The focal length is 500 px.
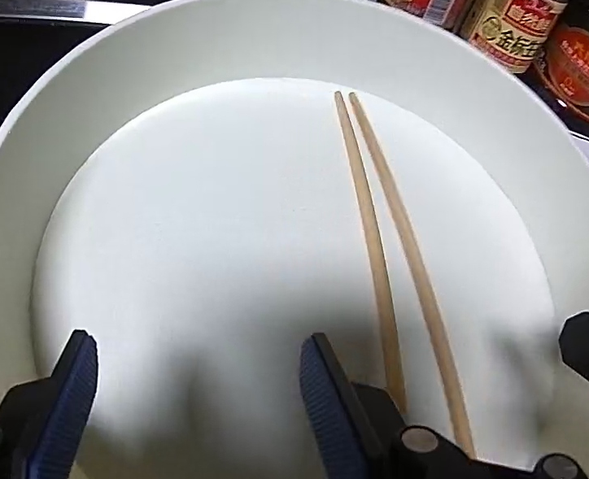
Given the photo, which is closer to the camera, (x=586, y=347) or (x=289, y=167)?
(x=586, y=347)

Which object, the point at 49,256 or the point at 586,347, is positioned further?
the point at 49,256

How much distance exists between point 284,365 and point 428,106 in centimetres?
17.6

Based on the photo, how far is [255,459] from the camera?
182 mm

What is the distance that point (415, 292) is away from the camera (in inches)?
9.25

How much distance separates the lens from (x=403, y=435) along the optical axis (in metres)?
0.08

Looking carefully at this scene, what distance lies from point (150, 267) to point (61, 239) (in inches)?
1.70

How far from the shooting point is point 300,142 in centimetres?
26.4

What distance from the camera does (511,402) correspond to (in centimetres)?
21.9

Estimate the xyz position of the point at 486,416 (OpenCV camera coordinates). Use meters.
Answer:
(0.093, 0.082, 0.213)

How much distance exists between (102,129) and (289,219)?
0.337 feet

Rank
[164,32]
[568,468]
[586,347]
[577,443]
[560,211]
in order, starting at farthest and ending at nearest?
[560,211], [164,32], [577,443], [586,347], [568,468]

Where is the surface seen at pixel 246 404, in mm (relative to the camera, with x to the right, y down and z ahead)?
(-18, 66, 192)

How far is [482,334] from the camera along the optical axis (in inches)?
9.19

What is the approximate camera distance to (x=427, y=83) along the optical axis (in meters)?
0.28

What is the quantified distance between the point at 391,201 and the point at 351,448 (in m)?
0.19

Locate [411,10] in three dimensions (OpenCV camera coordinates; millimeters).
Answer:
(91, -163, 330)

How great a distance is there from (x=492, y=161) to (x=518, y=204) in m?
0.03

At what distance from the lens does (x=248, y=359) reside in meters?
0.20

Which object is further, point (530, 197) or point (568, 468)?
point (530, 197)

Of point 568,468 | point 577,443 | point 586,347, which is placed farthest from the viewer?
point 577,443

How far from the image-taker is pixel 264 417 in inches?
7.52

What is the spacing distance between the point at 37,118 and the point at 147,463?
0.15 metres
